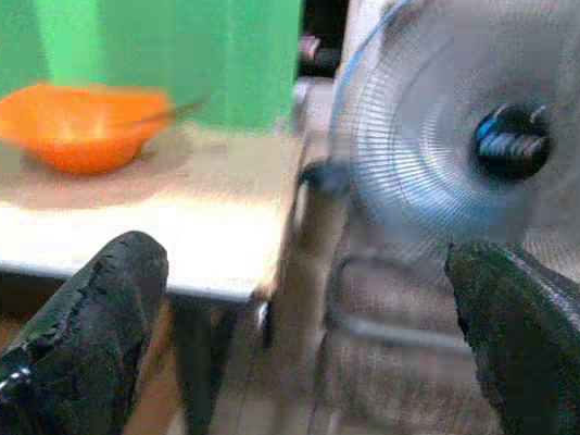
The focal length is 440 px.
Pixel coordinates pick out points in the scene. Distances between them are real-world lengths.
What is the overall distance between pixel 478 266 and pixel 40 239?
0.353 m

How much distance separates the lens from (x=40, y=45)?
24.36 inches

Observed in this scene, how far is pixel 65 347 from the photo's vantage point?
0.063 m

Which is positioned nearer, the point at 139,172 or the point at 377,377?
the point at 139,172

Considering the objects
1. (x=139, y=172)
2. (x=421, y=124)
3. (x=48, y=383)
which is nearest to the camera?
(x=48, y=383)

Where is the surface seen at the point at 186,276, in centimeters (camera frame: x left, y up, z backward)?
(7.7, -4.4, -32.3)

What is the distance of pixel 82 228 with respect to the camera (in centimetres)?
36.8

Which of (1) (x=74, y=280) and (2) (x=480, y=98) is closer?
(1) (x=74, y=280)

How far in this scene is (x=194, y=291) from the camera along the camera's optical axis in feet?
1.069

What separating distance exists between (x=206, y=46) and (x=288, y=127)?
15.3cm

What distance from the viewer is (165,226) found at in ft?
1.258

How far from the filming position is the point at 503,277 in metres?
0.081

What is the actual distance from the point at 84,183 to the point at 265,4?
0.311 m

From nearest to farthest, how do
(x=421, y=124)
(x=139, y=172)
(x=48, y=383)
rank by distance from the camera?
(x=48, y=383) → (x=139, y=172) → (x=421, y=124)

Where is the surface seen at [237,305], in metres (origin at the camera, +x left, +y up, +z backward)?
(0.039, -0.065, -0.326)

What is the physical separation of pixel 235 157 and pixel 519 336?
1.600ft

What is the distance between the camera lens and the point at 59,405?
0.062 m

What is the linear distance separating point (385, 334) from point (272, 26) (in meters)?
0.468

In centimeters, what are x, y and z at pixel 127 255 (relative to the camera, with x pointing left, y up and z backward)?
(3.2, -0.7, -8.5)

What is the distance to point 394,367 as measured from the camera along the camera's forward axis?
26.24 inches

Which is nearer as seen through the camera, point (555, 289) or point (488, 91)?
point (555, 289)

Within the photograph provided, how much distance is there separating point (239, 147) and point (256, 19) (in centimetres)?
16.4

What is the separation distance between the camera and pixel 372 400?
69.7 cm
